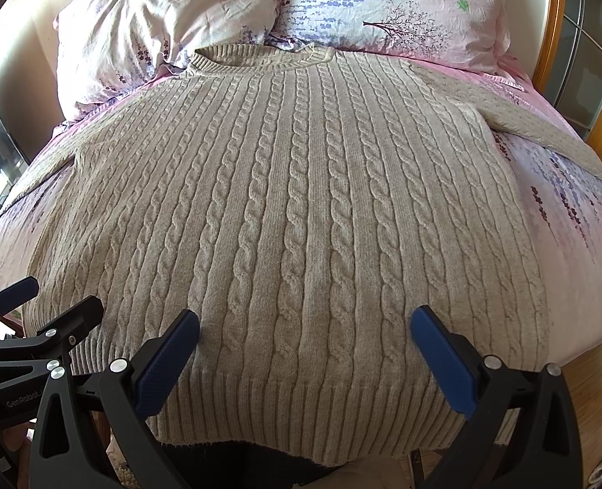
1. Depth of the surface at (314, 365) from the viewer?
1) 7 cm 2) 25 cm 3) 10 cm 4) 16 cm
3
2. Tell me how far it is between the surface at (314, 365) and the surface at (276, 439). Roughly is fine.
4 cm
3. How long would a straight line from the surface at (285, 113) to the surface at (310, 240) be?
1) 14 cm 2) 9 cm
1
4. If I'm looking through this camera, how far away is the surface at (285, 113)?
1) 21 cm 2) 44 cm
1
5. How far apart are the surface at (512, 166) and the surface at (242, 429) in real space, point to point?
1) 13 cm 2) 6 cm 3) 59 cm 4) 28 cm
4
6. What distance is the surface at (310, 240) from the camera at?
1) 4 cm 2) 8 cm 3) 14 cm 4) 25 cm
3
